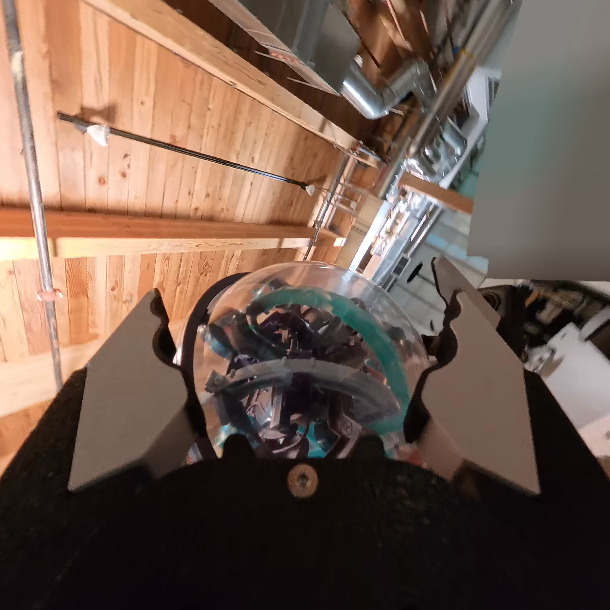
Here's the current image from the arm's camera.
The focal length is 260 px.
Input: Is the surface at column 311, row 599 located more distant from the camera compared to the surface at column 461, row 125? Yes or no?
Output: No.
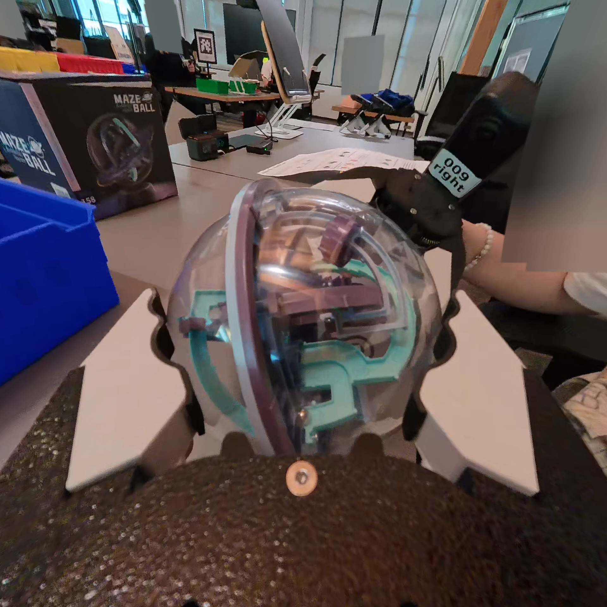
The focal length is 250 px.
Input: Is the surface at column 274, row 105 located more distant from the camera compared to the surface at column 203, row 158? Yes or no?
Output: Yes.
